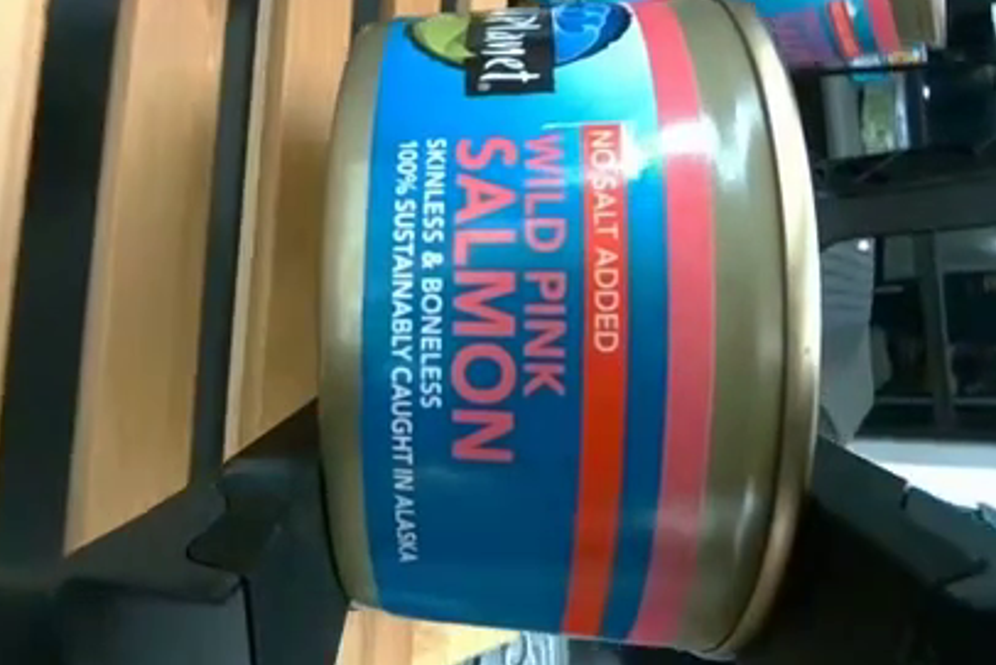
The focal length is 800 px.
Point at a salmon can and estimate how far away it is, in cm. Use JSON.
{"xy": [570, 305], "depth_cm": 7.1}
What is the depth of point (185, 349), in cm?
11.1
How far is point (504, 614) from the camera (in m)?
0.085
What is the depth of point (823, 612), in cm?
6.7
